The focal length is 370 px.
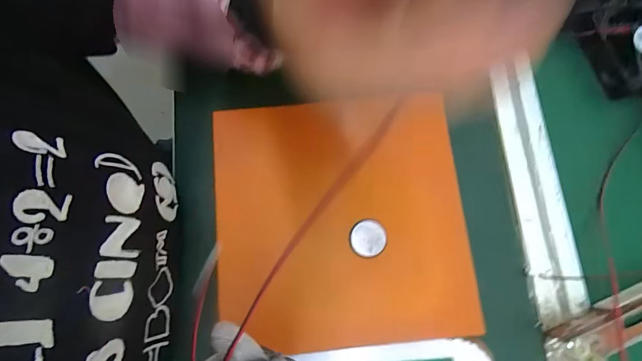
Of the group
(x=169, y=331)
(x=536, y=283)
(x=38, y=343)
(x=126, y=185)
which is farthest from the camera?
(x=536, y=283)

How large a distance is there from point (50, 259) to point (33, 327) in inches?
1.39

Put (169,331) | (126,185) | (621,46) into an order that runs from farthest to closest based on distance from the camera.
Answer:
(621,46) > (169,331) > (126,185)

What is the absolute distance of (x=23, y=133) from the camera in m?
0.19

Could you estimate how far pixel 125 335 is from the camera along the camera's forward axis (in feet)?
0.74

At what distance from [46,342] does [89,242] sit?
0.177ft

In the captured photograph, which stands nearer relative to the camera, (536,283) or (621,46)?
(536,283)

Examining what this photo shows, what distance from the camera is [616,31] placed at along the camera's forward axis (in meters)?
0.34

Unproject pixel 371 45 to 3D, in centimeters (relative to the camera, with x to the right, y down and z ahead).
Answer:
(1.3, -3.6, 9.6)

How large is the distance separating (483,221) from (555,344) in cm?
10.8

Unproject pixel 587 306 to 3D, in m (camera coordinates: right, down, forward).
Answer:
(0.220, 0.104, 0.302)

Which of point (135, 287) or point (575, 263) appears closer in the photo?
point (135, 287)

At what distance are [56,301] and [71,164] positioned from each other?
0.08 meters

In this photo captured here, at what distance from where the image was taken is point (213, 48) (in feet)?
0.83

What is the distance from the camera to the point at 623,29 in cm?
33.9

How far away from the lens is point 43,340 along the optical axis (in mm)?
192

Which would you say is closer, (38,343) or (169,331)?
(38,343)

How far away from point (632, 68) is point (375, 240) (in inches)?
11.18

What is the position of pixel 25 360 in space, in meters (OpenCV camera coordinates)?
(-0.149, 0.090, 0.184)

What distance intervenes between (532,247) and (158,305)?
0.30 meters

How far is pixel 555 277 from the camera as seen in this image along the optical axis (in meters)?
0.31

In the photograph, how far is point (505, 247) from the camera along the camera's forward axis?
31.8 cm

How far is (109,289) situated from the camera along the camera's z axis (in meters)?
0.22
